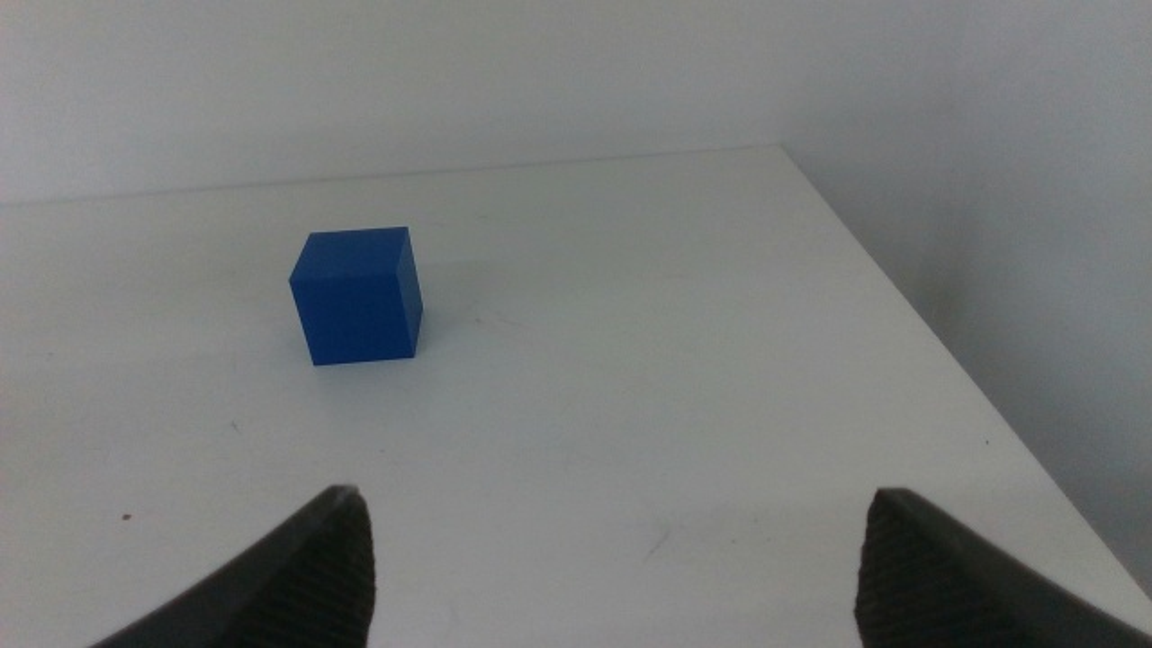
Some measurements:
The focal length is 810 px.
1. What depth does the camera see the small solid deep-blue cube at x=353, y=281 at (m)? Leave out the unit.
0.39
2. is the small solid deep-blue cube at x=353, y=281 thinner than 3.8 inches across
yes
